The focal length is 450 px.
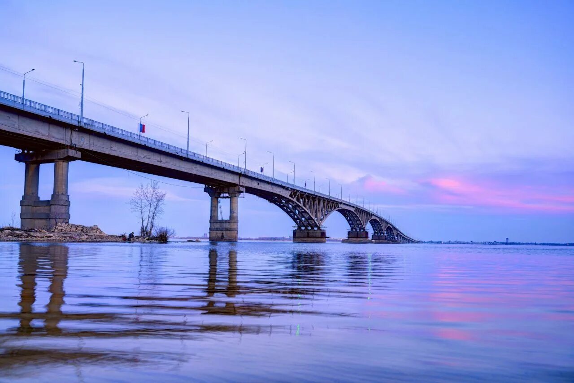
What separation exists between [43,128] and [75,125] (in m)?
3.73

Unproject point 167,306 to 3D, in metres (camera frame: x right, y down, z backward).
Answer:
(-1.51, 1.46, -5.66)

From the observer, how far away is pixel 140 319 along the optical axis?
464cm

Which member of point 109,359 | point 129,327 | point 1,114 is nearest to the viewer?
point 109,359

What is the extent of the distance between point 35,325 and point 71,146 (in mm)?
52552

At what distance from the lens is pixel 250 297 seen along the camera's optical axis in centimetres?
689

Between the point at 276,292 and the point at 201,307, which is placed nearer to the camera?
the point at 201,307

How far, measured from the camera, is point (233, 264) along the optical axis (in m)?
16.8

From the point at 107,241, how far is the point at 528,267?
46.1 metres

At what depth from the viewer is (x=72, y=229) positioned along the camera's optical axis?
50.0 meters

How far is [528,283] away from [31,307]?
11.4 metres

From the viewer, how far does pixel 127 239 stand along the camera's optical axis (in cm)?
5912

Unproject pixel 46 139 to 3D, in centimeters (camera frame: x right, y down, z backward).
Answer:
(-2611, -560, -4850)

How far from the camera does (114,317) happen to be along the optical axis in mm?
4742

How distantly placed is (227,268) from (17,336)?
1101 cm

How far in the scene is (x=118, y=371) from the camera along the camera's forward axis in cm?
279

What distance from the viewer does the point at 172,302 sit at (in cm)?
605

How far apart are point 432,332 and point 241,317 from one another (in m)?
2.02

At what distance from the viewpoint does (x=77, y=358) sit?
303 centimetres

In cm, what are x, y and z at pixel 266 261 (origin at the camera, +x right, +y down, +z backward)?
(-92, 311, -1972)

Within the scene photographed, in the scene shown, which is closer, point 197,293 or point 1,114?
point 197,293

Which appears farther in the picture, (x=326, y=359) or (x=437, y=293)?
(x=437, y=293)

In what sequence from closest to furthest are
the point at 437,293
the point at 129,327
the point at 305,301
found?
the point at 129,327 → the point at 305,301 → the point at 437,293
